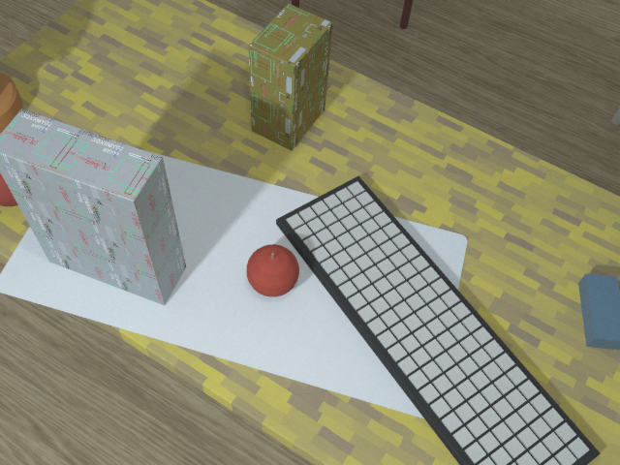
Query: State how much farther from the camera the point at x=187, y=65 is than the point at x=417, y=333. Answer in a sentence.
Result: The point at x=187, y=65 sits deeper in the scene than the point at x=417, y=333, by 9.3 inches.
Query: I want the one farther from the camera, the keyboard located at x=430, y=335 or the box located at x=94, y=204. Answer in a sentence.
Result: Of the two, the keyboard located at x=430, y=335 and the box located at x=94, y=204, the farther is the keyboard.
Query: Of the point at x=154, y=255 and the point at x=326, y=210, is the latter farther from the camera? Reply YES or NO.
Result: YES
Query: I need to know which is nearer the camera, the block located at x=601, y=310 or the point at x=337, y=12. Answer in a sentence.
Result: In this photo, of the block located at x=601, y=310 and the point at x=337, y=12, the one closer to the camera is the block located at x=601, y=310.
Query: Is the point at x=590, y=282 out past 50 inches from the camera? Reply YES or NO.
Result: NO
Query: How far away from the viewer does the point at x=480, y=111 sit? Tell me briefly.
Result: The point at x=480, y=111 sits 85.0 inches from the camera.
